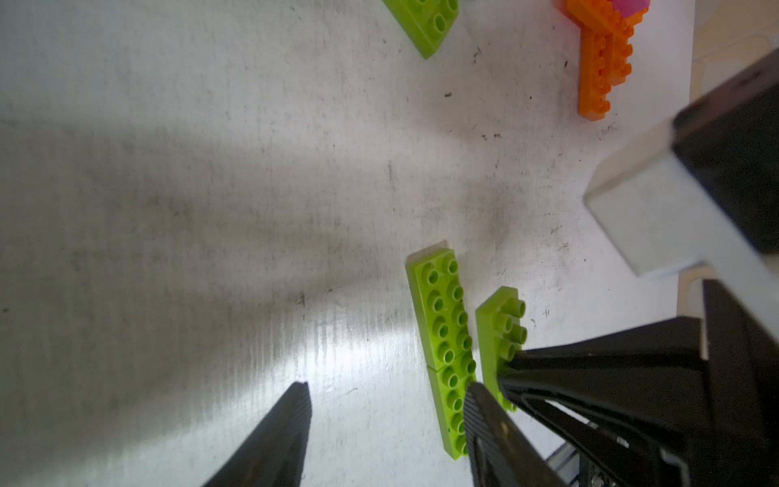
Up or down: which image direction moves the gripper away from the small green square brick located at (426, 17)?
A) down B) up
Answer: A) down
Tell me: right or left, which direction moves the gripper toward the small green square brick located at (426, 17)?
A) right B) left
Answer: A) right
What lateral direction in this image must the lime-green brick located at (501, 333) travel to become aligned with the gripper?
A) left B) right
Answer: A) left
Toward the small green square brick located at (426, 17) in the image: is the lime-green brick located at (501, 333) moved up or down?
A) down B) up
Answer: B) up
